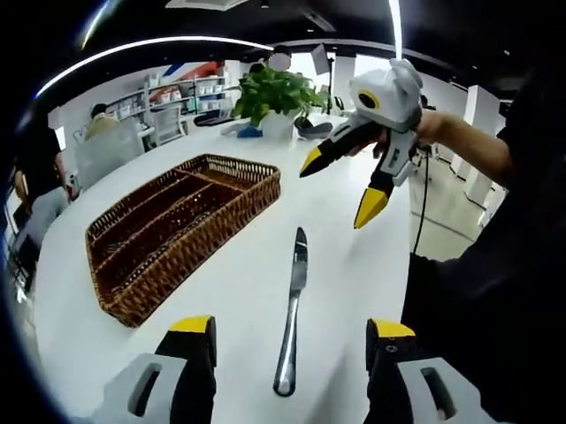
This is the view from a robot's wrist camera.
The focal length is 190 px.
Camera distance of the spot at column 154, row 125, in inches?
about 67.1 in
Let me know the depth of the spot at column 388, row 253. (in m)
about 0.252 m
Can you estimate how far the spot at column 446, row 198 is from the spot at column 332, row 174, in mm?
about 2442 mm
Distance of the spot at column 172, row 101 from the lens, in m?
about 2.690 m
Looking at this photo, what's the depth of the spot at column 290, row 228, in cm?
about 28.7 cm
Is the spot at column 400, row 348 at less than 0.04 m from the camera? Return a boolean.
false
